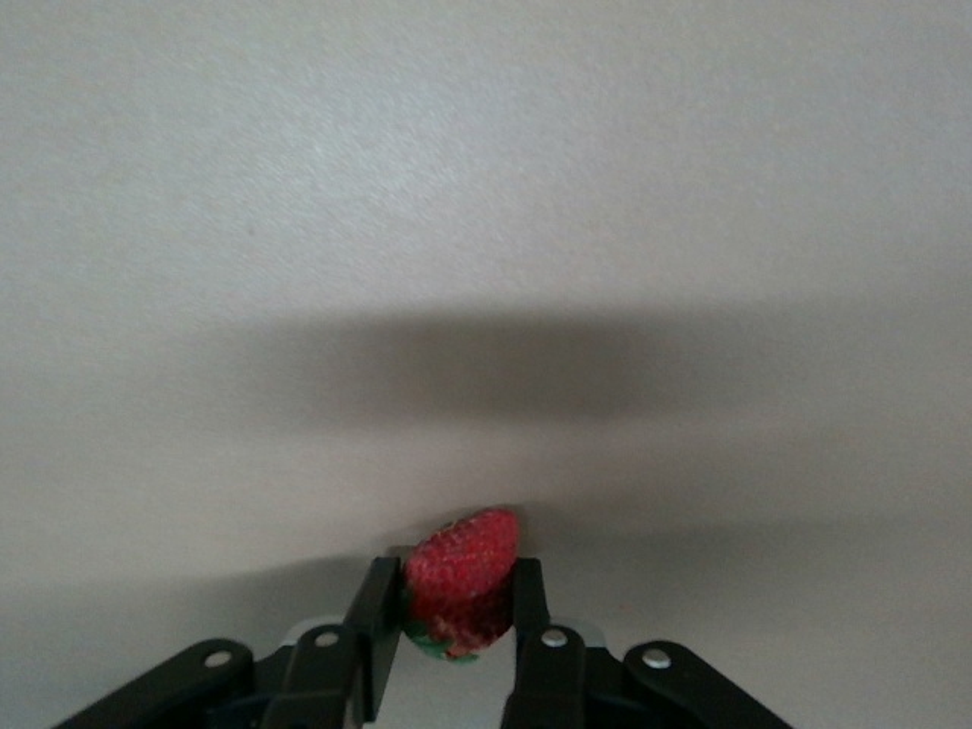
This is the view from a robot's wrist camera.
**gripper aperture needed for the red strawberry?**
Maybe 0.026 metres.

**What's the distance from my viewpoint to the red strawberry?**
Close to 0.140 metres.

